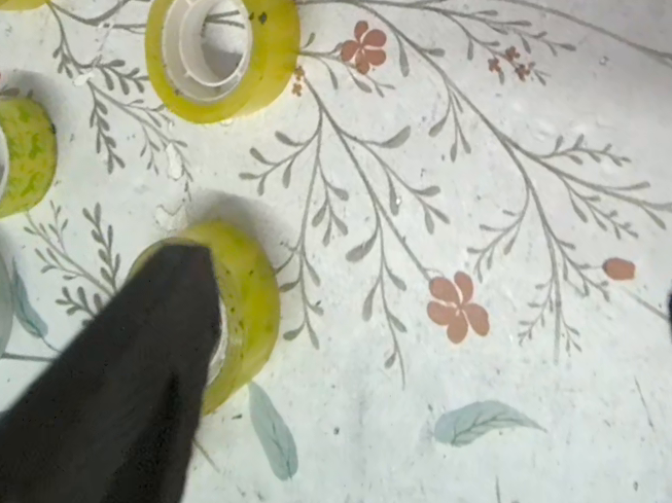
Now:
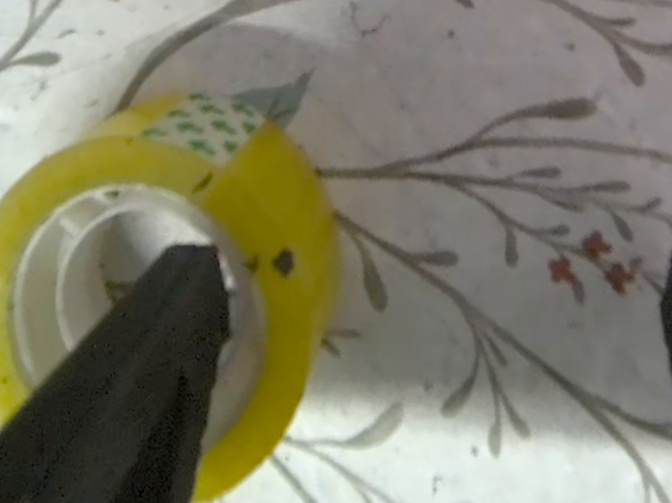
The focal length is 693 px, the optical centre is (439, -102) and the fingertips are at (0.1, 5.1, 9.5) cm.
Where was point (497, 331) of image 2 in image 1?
[460, 94]
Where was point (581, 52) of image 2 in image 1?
out of view
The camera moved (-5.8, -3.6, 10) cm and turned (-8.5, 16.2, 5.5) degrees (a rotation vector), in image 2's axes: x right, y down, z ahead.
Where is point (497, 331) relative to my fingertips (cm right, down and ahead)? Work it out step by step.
Same point in image 1: (460, 94)
Lens distortion: small
Without the rotation = (460, 94) rotated by (8.5, -16.2, -5.5) degrees = (277, -3)
Parallax in y = -3 - 331 = -334 px
Pixels from centre = -3 - (-102) = 99 px
Depth = (focal length * move down - pixels from centre * move ahead) / parallax = (693 * (-3.6) - 99 * 10) / (-334) = (-2494.8 - 990) / (-334) = -3484.8 / (-334) = 10.4 cm
Right of the camera: about 0.9 cm
Down from the camera: about 6.1 cm
From the fingertips = (right, down, depth) - fingertips = (0.9, 6.1, 10.4) - (0.1, 5.1, 9.5) = (0.8, 1.0, 0.9) cm
Between the fingers? maybe
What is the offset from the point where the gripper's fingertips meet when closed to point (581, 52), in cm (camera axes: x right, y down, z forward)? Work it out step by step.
Same point in image 1: out of view, so can't triangulate
Estimated depth: about 10.4 cm
Right of the camera = (x - centre x) * depth / focal length = (581 - 439) * 10.4 / 693 = 2.1 cm
Down from the camera = (y - centre y) * depth / focal length = (52 - (-102)) * 10.4 / 693 = 2.3 cm
From the fingertips = (right, down, depth) - fingertips = (2.1, 2.3, 10.4) - (0.1, 5.1, 9.5) = (2.0, -2.8, 0.9) cm
Between the fingers? no
